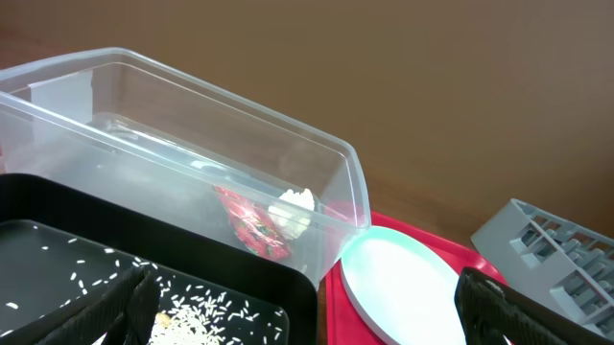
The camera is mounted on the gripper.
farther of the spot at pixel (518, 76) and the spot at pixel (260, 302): spot at pixel (518, 76)
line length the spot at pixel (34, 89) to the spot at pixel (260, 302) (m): 0.267
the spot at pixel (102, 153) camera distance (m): 0.233
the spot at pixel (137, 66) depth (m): 0.369
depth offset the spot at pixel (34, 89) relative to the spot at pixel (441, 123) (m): -0.350
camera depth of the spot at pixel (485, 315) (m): 0.080
